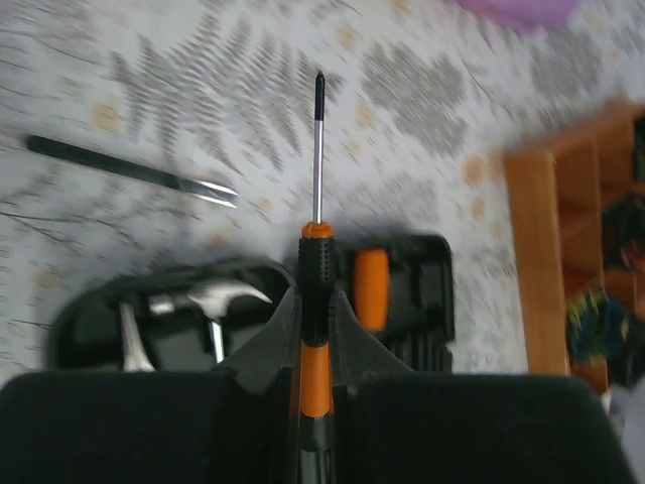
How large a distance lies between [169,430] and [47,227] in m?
0.227

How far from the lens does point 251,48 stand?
0.836 ft

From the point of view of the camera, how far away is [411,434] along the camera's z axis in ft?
0.101

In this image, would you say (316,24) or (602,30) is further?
(602,30)

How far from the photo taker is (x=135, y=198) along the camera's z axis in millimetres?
231

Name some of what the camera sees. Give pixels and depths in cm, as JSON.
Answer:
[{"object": "orange-and-black screwdriver", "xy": [316, 252], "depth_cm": 13.3}]

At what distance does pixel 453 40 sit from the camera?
348mm

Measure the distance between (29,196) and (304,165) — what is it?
0.166m

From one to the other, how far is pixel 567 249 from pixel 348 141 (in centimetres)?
33.8

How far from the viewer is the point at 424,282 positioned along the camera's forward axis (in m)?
0.332

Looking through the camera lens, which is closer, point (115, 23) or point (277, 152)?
point (115, 23)

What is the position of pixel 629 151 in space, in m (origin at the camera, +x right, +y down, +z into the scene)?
(0.358, -0.113, 0.455)

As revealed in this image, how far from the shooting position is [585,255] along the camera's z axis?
18.10 inches

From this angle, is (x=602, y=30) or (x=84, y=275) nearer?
(x=84, y=275)

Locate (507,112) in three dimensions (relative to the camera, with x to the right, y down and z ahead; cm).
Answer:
(18.8, -13.9, 40.0)

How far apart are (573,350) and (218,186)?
421mm

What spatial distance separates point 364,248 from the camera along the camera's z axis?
0.964 ft

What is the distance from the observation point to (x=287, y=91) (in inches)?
10.71
